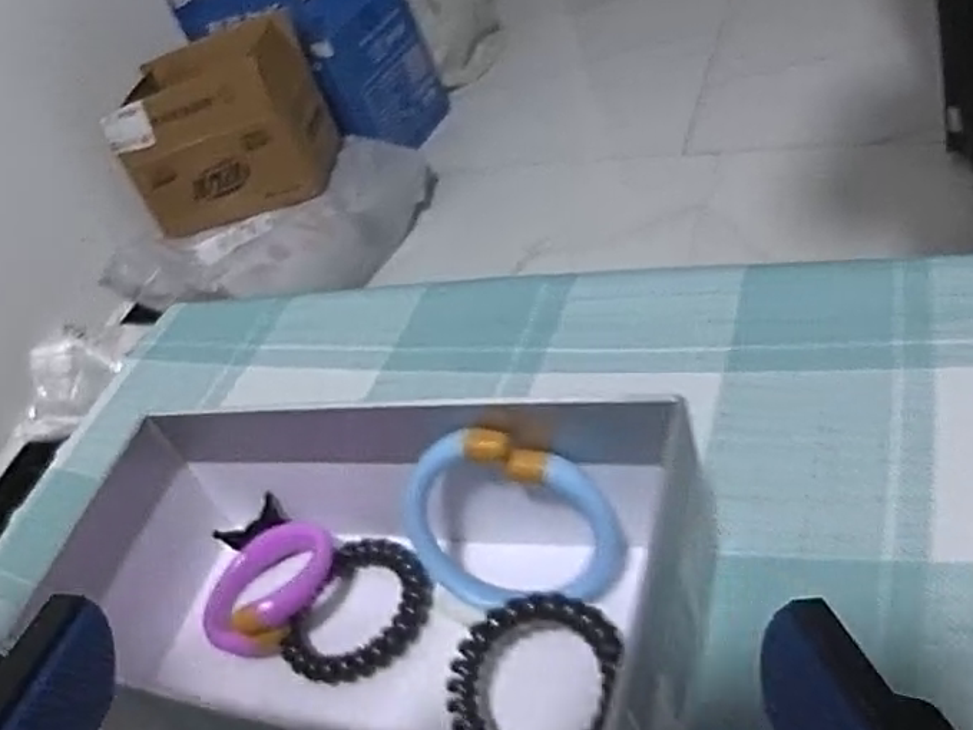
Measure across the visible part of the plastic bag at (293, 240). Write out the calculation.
Physical size ≈ 44.3 cm
Opposite edges: (154, 308), (432, 174)
Size in the image = √((432 − 154)² + (308 − 174)²) = 309 px
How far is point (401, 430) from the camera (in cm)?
24.9
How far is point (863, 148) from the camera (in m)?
1.043
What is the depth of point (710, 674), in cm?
21.4
